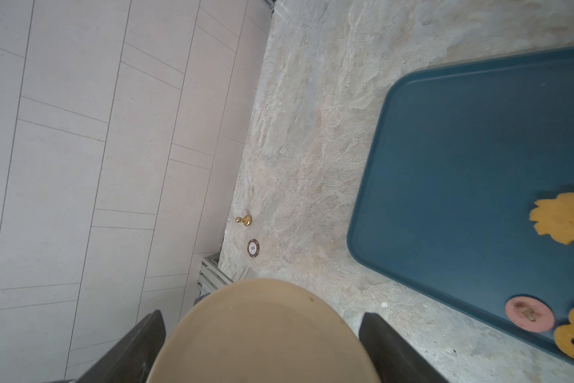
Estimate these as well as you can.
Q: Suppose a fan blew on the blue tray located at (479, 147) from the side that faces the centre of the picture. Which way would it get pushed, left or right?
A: Right.
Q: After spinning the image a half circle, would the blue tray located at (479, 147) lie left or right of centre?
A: Left.
